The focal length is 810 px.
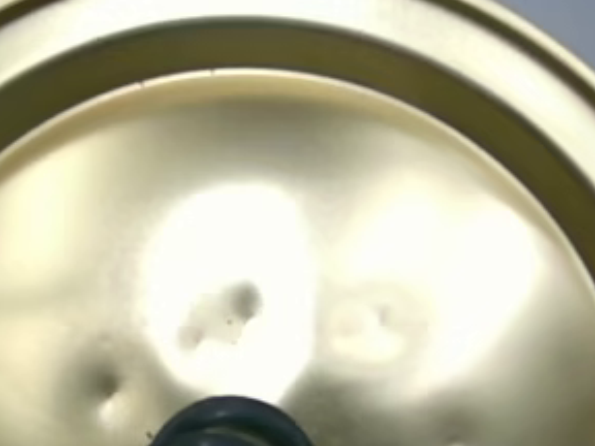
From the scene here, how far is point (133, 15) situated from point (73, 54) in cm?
1.3

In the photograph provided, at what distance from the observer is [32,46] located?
15.4cm

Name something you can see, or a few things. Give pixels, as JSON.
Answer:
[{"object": "gold lid", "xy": [234, 335]}]

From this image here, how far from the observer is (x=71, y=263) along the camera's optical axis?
154 millimetres

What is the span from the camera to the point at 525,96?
151 mm

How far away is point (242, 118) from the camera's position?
6.24 inches

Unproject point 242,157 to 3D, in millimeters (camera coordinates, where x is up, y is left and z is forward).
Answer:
(12, 11, 157)

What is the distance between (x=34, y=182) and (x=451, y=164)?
0.264 feet

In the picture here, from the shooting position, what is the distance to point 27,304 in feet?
0.503

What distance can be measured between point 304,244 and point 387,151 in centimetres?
2.4

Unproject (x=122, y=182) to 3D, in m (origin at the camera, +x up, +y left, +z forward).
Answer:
(0.008, 0.034, 0.157)

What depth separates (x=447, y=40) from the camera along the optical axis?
0.153 metres

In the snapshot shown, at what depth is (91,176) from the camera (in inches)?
6.19

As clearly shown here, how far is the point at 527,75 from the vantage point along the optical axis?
0.151 meters
